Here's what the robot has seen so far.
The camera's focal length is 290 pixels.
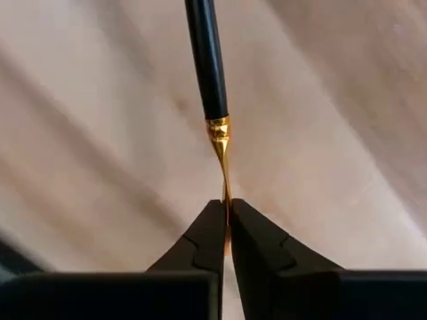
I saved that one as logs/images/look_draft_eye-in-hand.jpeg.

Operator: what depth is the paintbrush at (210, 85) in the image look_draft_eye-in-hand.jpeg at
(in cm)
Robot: 8.8
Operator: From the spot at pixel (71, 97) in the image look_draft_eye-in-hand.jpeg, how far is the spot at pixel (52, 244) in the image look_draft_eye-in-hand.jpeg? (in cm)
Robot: 9.0
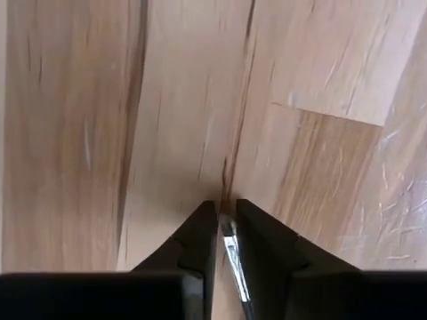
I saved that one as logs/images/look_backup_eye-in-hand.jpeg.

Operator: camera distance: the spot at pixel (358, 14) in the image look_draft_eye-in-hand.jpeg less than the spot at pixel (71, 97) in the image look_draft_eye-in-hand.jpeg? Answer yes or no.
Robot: yes
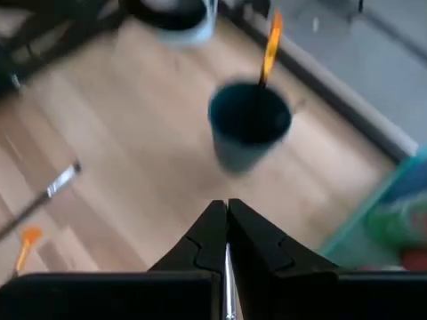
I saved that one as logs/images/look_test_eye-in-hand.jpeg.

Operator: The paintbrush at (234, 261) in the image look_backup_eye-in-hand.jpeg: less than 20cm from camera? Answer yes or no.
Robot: yes
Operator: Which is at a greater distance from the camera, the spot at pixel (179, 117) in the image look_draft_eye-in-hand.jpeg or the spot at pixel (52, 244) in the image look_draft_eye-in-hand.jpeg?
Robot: spot at pixel (52, 244) in the image look_draft_eye-in-hand.jpeg
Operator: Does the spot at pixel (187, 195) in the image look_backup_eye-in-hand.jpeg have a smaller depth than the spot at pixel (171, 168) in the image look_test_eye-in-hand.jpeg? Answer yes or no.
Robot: yes
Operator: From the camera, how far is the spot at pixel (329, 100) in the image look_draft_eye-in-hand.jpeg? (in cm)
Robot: 10.4
